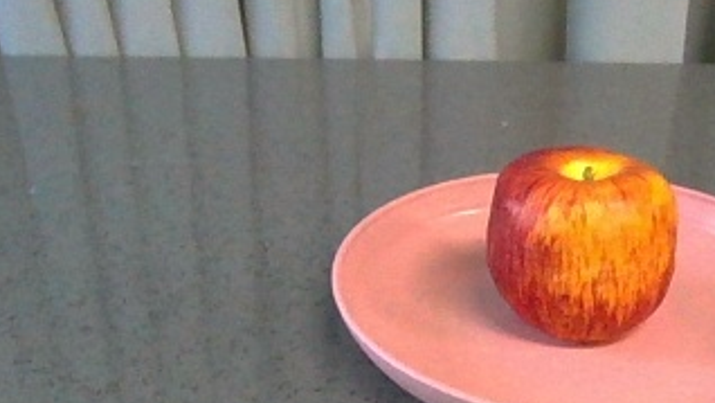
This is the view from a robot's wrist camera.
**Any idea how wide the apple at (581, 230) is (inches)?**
2.6

